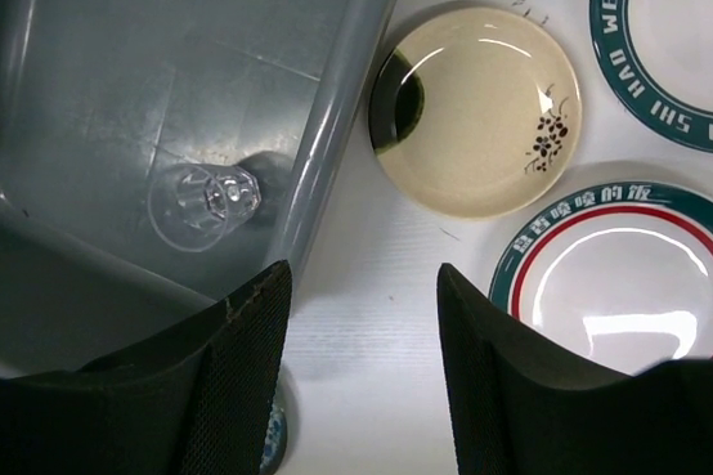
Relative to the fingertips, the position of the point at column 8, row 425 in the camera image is lower.
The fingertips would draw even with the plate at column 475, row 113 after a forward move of 21 cm.
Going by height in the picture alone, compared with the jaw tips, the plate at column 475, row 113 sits higher.
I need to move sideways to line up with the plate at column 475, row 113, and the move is 7 cm right.
